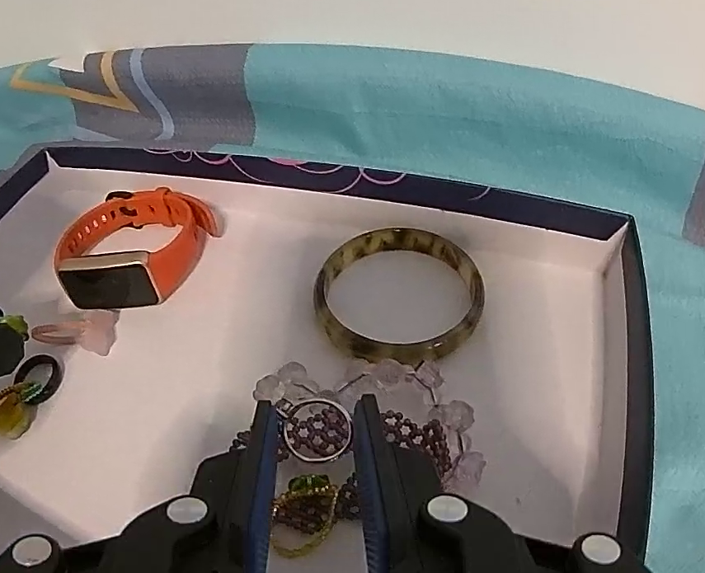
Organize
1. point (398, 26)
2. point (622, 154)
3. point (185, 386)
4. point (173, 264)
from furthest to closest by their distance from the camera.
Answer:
point (398, 26), point (622, 154), point (173, 264), point (185, 386)

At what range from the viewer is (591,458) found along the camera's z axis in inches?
5.50

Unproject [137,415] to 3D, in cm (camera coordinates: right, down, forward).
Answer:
(-7.4, 4.5, 16.0)

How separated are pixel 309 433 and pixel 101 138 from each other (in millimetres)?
306

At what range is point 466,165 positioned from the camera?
258 millimetres

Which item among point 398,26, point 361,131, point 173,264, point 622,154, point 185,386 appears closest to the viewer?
point 185,386

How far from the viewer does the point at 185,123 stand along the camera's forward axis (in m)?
0.310

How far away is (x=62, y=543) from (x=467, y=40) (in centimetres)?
28.0

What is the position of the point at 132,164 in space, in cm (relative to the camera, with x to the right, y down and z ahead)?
(-11.0, -6.2, 23.3)

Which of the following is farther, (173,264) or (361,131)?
(361,131)

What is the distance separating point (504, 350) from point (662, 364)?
0.062 meters

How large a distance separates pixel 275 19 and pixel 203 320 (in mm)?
184

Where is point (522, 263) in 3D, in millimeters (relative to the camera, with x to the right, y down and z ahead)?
(67, -9, 192)

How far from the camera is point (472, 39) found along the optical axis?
0.233 meters

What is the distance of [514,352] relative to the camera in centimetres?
16.8

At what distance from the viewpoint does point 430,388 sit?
148 mm

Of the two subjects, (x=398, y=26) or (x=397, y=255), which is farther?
(x=398, y=26)

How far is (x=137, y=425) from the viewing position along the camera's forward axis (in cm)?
15.7

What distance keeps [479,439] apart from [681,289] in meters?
0.109

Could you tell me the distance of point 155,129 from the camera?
321mm

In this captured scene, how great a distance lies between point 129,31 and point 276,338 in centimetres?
26.0

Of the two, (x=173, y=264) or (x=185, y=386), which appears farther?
(x=173, y=264)

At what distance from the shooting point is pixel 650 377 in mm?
124
